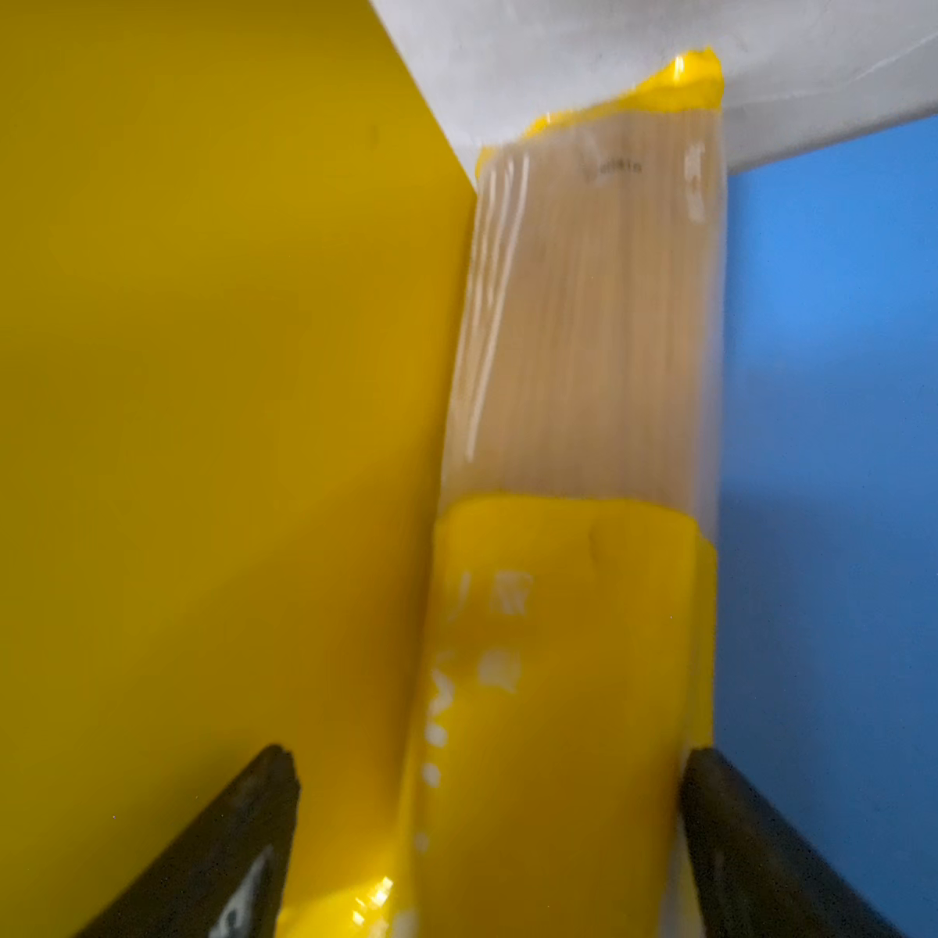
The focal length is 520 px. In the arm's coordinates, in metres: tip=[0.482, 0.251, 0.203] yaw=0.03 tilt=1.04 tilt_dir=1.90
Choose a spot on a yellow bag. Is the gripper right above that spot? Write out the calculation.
Yellow bag: pixel (584, 568)
Going straight down, the gripper lands at: (492, 768)
Gap right in the picture ≈ 0.019 m
Gap up in the picture ≈ 0.033 m
Picture right, in the arm's axes = (cos(yaw), sin(yaw)) = (cos(0.03), sin(0.03)) = (1.000, 0.030)
Picture up, in the arm's axes = (-sin(yaw), cos(yaw)) = (-0.030, 1.000)
Move = gap right × picture right + gap up × picture up = 0.019 × (1.000, 0.030) + 0.033 × (-0.030, 1.000) = (0.018, 0.034) m
Goal = tip + move = (0.482, 0.251) + (0.018, 0.034) = (0.500, 0.285) m
Length of the move = √(0.018² + 0.034²) = 0.038 m
Lined up (within 0.02 m)? 0.038 ≥ 0.02, so no
